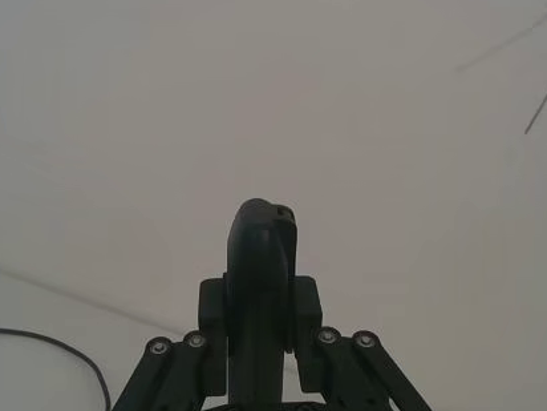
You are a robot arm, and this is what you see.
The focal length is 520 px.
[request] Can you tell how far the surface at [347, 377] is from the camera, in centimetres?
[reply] 13.6 centimetres
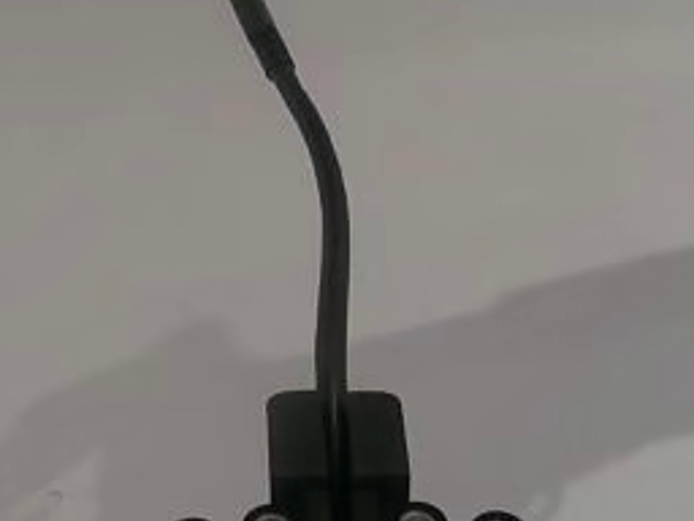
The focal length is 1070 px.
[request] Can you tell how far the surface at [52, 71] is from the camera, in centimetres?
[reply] 57.8 centimetres
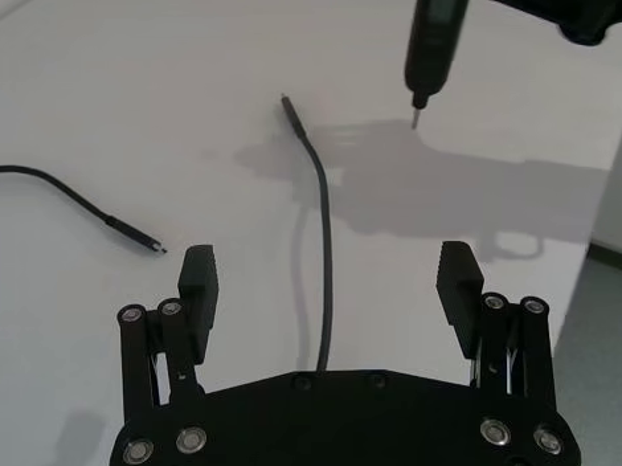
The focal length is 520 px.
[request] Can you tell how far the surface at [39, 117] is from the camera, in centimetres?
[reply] 38.2 centimetres
